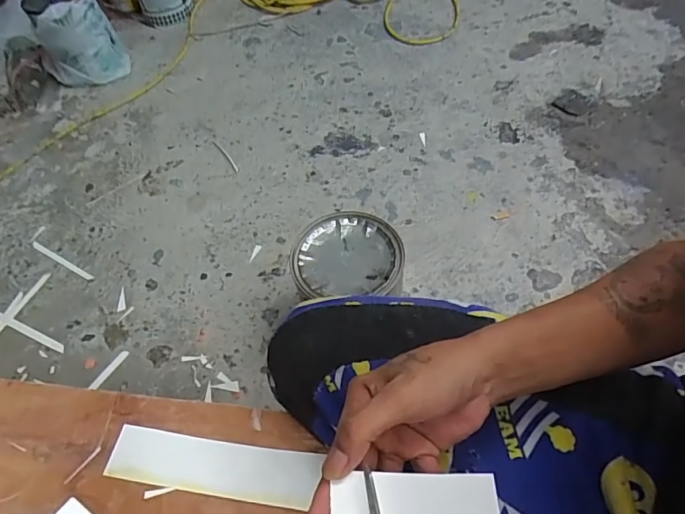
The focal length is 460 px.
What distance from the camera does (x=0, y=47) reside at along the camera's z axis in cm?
131.8

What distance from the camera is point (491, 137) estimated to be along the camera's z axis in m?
1.054

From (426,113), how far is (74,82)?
3.107ft

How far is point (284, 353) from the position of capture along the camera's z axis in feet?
1.578

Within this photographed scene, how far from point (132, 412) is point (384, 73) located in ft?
3.255

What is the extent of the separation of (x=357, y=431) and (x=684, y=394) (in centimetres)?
32.2

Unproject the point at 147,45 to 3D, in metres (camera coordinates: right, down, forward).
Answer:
(-0.569, -0.616, 1.354)

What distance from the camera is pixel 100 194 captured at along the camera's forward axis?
106.0cm

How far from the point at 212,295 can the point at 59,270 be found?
0.335m

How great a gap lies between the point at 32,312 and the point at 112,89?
0.669 meters

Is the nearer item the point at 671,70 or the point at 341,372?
the point at 341,372

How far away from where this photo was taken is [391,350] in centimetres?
43.9

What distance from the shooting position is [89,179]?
1085 mm

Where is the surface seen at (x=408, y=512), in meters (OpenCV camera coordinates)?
(0.040, 0.153, 0.278)

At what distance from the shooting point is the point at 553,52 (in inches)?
46.82

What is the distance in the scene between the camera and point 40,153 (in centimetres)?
112.3

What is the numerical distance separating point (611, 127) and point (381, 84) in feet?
1.782

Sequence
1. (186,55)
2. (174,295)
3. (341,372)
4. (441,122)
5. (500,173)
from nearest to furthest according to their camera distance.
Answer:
(341,372) → (174,295) → (500,173) → (441,122) → (186,55)

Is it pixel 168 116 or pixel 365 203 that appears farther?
pixel 168 116

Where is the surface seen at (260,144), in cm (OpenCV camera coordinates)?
(-19.2, -26.2, 108.7)

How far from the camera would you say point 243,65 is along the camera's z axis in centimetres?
128.9

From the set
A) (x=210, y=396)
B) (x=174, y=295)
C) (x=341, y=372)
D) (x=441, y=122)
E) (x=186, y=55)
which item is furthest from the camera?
(x=186, y=55)

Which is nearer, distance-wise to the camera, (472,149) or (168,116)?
(472,149)
